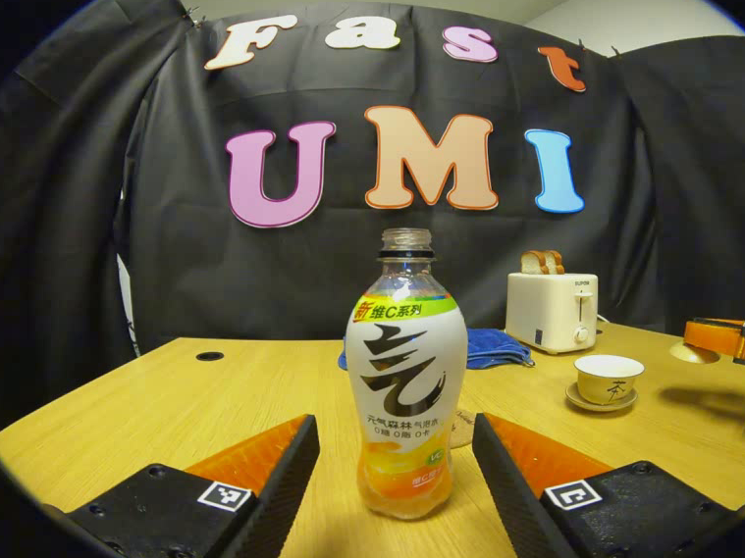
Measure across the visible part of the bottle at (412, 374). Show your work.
Actual span ≈ 5.9 cm
Edges: (348, 374), (463, 374)
Apparent span = 463 - 348 = 115 px
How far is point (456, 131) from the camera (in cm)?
75.6
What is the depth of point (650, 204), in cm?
81.5
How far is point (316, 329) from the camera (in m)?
0.778
